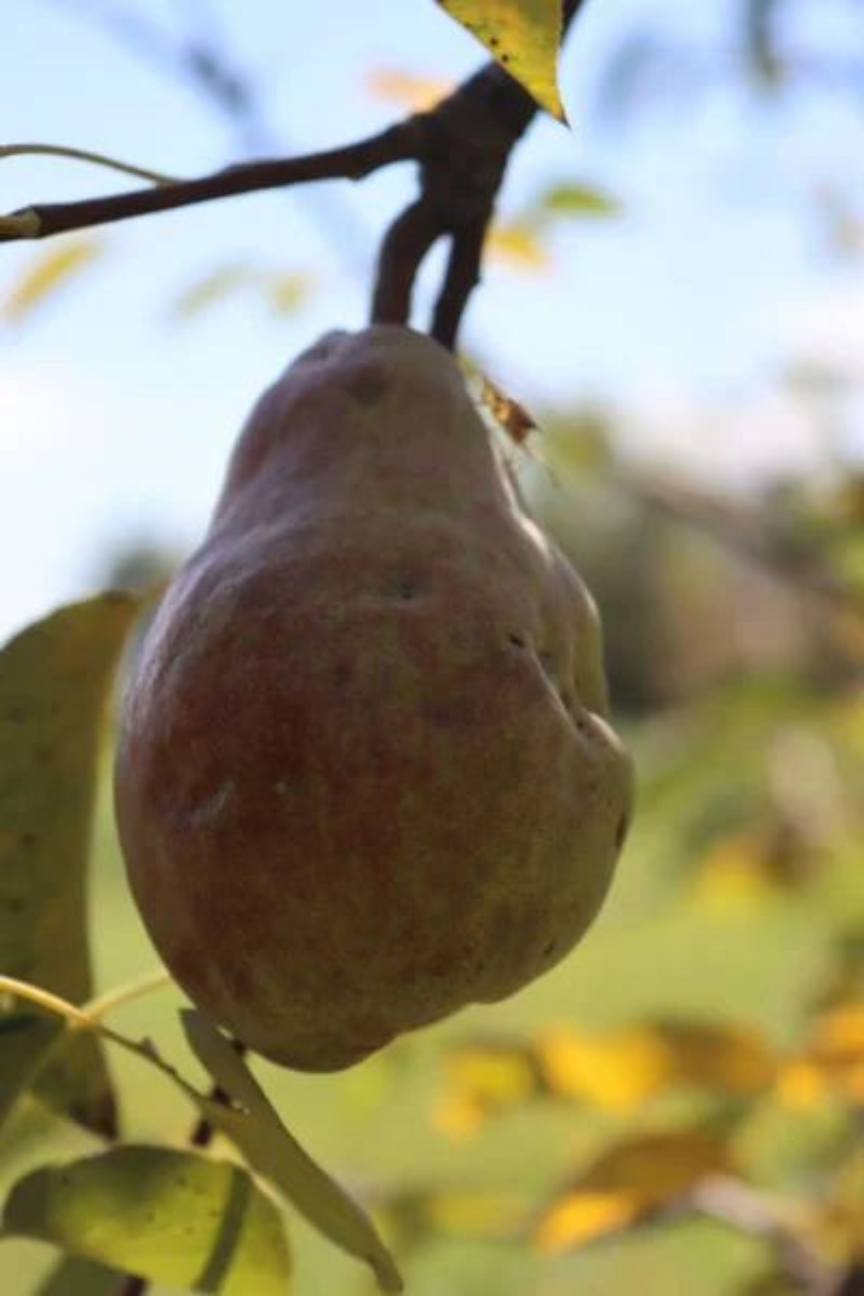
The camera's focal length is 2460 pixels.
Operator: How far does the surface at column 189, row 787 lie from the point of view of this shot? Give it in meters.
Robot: 0.36 meters
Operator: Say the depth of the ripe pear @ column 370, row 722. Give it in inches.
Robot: 14 inches
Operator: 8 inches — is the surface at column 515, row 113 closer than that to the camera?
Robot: No
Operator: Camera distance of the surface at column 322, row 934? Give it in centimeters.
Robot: 35 centimeters
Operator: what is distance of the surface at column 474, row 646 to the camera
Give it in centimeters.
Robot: 36 centimeters
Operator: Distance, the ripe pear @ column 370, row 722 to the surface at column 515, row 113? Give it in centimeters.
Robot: 11 centimeters
